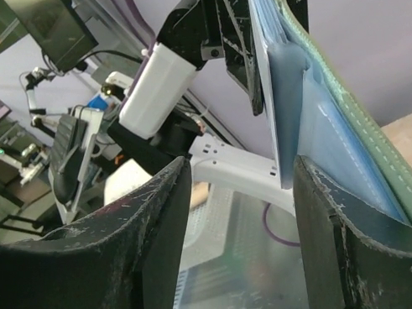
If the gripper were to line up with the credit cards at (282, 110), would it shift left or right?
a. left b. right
b

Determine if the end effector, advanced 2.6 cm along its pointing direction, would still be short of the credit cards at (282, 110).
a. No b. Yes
a

